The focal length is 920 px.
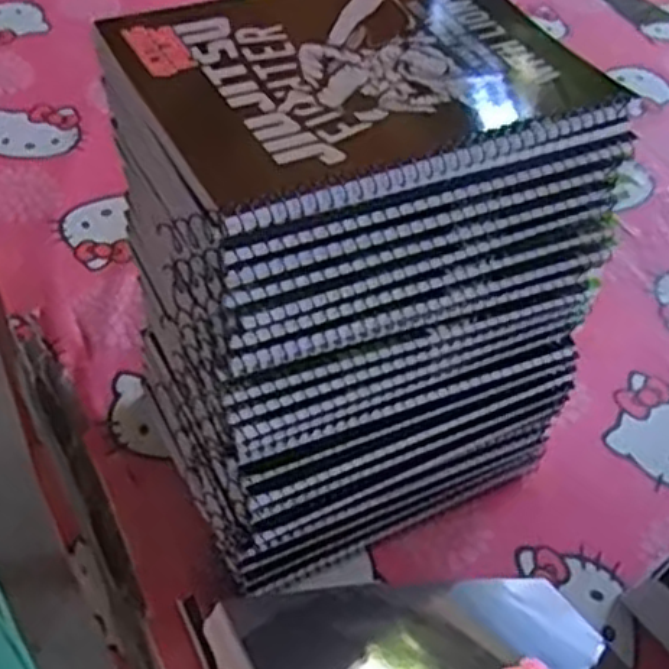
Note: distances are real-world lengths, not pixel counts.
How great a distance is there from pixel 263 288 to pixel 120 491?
0.766 ft

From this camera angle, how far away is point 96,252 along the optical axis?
67.1cm

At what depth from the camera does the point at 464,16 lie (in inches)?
17.47

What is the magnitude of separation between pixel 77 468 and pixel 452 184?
0.998 ft

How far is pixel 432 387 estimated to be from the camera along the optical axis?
1.497 feet

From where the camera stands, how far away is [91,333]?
61.6cm

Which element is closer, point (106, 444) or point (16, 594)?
point (106, 444)

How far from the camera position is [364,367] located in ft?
1.38

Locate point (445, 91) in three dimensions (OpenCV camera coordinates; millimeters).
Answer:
(49, -106, 398)

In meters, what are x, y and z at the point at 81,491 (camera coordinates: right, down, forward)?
(-0.147, 0.091, 0.536)

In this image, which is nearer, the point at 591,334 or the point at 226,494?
the point at 226,494

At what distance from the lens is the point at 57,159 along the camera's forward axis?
29.14 inches

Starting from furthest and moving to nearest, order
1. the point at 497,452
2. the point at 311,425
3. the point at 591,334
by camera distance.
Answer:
the point at 591,334
the point at 497,452
the point at 311,425

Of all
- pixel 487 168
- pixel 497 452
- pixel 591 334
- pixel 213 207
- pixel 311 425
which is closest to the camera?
pixel 213 207

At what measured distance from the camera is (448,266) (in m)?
0.40

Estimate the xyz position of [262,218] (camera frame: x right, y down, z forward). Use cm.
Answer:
(-2.6, -4.2, 33.2)

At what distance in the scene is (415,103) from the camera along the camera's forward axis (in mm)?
388

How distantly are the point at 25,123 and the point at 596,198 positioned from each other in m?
0.52

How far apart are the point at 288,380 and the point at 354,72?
0.454 feet

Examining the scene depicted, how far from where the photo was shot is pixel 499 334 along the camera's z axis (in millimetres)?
449

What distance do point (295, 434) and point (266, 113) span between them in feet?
0.48

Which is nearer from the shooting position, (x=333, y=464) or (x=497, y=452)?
(x=333, y=464)

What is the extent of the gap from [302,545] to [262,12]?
270mm
